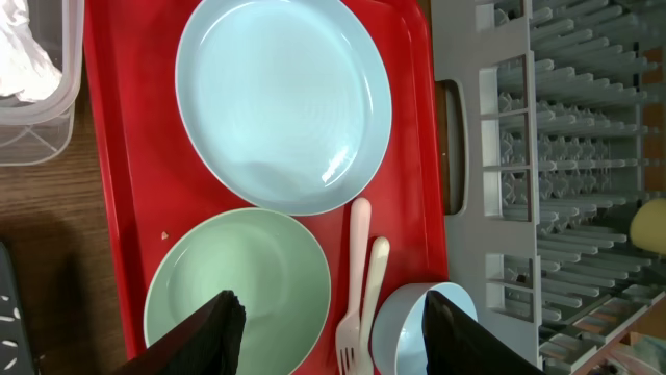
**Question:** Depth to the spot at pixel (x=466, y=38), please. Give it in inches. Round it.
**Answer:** 14

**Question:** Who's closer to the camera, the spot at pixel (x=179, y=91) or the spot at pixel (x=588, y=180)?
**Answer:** spot at pixel (x=179, y=91)

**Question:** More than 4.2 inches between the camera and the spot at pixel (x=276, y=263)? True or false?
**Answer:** true

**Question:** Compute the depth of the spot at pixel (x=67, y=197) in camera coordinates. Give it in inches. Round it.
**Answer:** 8

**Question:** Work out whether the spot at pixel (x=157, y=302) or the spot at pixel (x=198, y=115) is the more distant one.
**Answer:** spot at pixel (x=198, y=115)

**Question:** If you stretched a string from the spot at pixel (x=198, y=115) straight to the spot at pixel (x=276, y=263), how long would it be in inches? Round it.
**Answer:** 5

